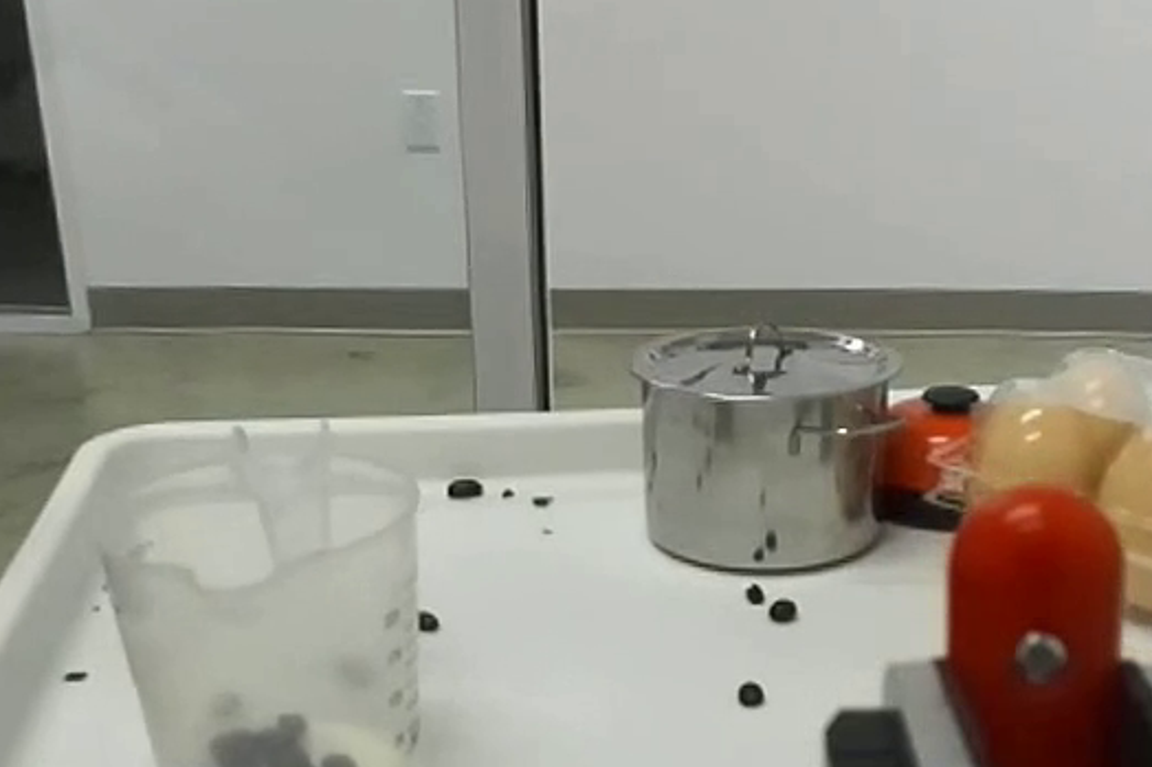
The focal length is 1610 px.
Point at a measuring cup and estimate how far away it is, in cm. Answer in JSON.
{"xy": [251, 645], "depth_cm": 38.2}
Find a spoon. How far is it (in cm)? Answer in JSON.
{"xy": [1034, 581], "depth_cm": 16.3}
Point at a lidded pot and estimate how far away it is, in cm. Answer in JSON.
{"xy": [763, 471], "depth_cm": 55.1}
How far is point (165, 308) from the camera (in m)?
3.060
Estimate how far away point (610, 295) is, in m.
3.147
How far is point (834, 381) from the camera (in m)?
0.562
